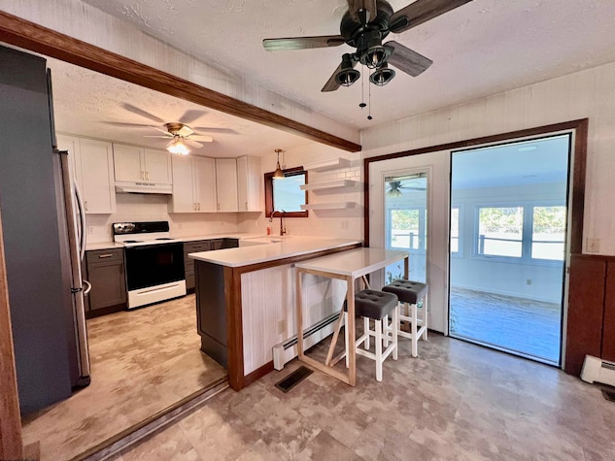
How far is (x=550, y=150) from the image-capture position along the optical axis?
3.27 meters

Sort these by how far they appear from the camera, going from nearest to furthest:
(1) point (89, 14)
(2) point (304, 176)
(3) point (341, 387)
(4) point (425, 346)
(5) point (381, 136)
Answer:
(1) point (89, 14)
(3) point (341, 387)
(4) point (425, 346)
(5) point (381, 136)
(2) point (304, 176)

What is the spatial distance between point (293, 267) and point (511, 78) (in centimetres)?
247

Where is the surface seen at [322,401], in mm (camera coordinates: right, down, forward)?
(105, 1250, 1838)

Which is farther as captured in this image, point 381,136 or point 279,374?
point 381,136

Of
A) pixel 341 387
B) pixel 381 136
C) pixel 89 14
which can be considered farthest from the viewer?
pixel 381 136

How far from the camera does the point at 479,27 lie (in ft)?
4.95

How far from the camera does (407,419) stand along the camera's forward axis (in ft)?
5.43

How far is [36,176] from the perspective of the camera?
5.24ft

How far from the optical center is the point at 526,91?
225cm

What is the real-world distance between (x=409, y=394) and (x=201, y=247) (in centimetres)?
369

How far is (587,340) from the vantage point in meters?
2.07

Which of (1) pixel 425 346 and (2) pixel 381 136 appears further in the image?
(2) pixel 381 136

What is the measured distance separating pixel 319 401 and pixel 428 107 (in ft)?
9.63

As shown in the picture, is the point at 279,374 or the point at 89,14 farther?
the point at 279,374

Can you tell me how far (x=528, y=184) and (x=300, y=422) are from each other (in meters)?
5.17

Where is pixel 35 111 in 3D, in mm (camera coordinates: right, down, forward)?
(-1730, -759, 1588)

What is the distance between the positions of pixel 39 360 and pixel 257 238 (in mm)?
2840

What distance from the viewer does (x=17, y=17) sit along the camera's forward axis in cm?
111

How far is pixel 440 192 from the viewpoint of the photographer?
2.75 meters

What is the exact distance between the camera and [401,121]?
9.86 feet

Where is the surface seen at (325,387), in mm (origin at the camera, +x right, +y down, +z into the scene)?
(144, 1244, 1986)

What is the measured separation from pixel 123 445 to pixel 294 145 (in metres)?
3.76
